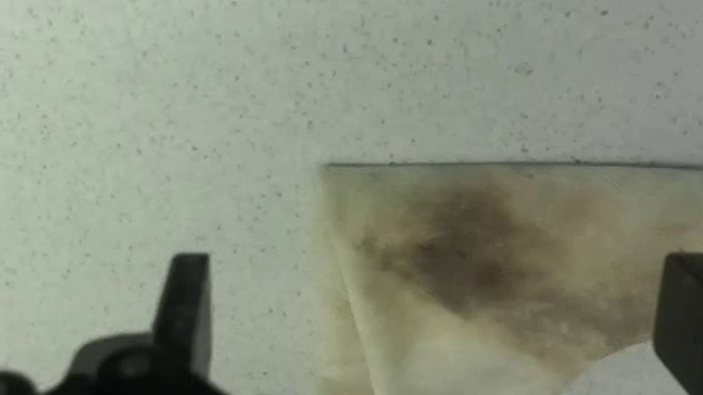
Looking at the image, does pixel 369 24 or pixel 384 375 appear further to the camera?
pixel 384 375

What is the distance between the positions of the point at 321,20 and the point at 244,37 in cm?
3.3

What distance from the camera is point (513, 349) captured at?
1.283 ft

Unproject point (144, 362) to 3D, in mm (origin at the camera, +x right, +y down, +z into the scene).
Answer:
(-29, 23, 114)

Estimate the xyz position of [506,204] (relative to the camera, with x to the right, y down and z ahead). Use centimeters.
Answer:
(6.3, 0.3, 35.1)

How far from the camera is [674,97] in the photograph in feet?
1.131

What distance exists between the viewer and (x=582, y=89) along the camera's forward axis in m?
0.346

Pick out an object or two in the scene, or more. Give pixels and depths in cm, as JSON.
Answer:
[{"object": "towel", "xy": [482, 240], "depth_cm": 35.5}]

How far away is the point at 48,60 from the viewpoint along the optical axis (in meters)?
0.355

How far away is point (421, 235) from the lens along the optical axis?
35.9cm

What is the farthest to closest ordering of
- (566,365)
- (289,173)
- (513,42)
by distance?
(566,365), (289,173), (513,42)

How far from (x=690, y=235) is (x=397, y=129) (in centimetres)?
12.2

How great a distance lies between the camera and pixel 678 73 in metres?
0.340

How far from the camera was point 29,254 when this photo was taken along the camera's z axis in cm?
40.2

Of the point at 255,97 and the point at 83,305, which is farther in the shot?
the point at 83,305

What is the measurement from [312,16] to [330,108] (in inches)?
1.62

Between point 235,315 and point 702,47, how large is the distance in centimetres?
23.7

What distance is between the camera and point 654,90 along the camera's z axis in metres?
0.344
